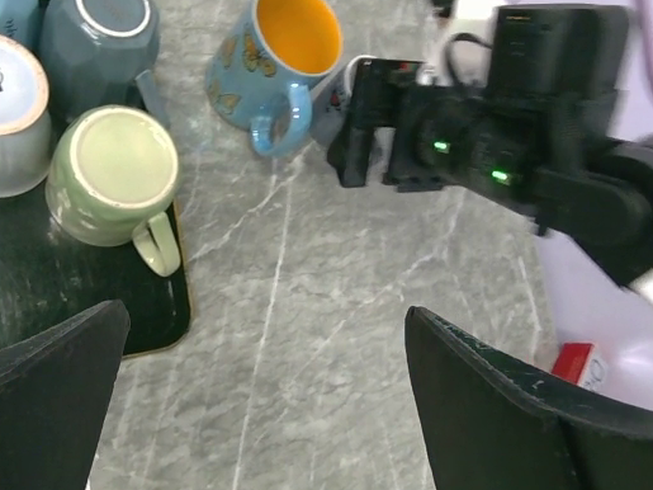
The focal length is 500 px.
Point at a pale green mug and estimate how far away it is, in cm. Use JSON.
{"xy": [112, 183], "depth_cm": 32.7}
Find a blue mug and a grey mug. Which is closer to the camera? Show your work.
Blue mug: pixel (289, 46), depth ~ 44.8 cm
Grey mug: pixel (98, 48), depth ~ 32.1 cm
Compare the depths: 32.1 < 44.8
Answer: grey mug
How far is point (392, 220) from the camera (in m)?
0.56
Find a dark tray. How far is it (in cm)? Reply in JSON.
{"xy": [4, 277], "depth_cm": 36.4}
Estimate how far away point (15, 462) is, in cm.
9.0
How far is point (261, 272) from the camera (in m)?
0.47
